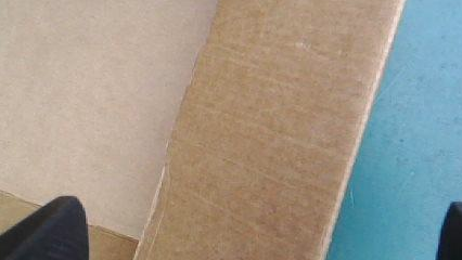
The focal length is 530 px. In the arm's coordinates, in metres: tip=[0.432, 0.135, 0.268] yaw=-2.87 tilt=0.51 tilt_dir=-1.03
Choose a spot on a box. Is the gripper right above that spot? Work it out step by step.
Box: at (152, 40)
Spot straight below the gripper: (286, 213)
Offset right in the picture ≈ -0.092 m
Offset up in the picture ≈ 0.089 m
Picture right, in the arm's axes = (cos(yaw), sin(yaw)) = (cos(-2.87), sin(-2.87)) = (-0.963, -0.268)
Picture up, in the arm's axes = (-sin(yaw), cos(yaw)) = (0.268, -0.963)
Move = offset right · picture right + offset up · picture up = -0.092 · (-0.963, -0.268) + 0.089 · (0.268, -0.963) = (0.112, -0.061) m
Goal = tip + move = (0.432, 0.135) + (0.112, -0.061) = (0.544, 0.074) m
Length of the move = √(0.112² + (-0.061)²) = 0.128 m
Lined up (within 0.02 m)? 0.128 ≥ 0.02, so no
